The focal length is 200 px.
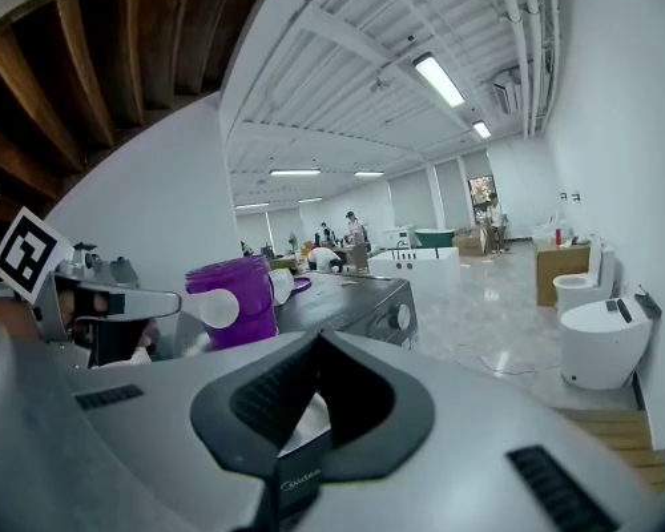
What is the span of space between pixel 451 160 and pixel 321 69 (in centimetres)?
417.4

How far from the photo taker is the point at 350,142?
3294 millimetres

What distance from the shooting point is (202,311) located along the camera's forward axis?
21.9 cm

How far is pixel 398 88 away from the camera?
6.195 feet

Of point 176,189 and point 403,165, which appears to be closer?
point 176,189

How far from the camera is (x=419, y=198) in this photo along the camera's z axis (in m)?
4.672

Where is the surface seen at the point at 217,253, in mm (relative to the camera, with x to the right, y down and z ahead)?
(-956, -84, 1525)

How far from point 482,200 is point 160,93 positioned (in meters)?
5.902

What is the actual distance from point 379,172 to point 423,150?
1.259m

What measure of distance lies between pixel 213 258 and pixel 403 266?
2.637 m

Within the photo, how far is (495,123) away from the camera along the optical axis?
9.021ft

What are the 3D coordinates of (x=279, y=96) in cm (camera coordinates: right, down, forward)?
(-59.1, -190.3, 173.7)

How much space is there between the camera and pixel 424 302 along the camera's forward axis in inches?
109.85

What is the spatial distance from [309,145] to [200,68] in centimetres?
248.6

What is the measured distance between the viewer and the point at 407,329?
1.769 feet

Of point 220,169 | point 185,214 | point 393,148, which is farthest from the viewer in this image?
point 393,148

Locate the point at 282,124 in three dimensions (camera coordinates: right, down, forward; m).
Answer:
(-0.710, -2.007, 2.371)

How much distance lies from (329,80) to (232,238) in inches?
77.58

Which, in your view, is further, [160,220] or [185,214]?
[185,214]

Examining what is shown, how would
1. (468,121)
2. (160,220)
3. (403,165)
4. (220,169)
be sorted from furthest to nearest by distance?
(403,165)
(468,121)
(220,169)
(160,220)

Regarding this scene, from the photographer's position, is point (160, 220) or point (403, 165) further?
point (403, 165)

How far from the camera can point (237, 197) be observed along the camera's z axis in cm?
402.5

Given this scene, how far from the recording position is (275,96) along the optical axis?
1723 mm
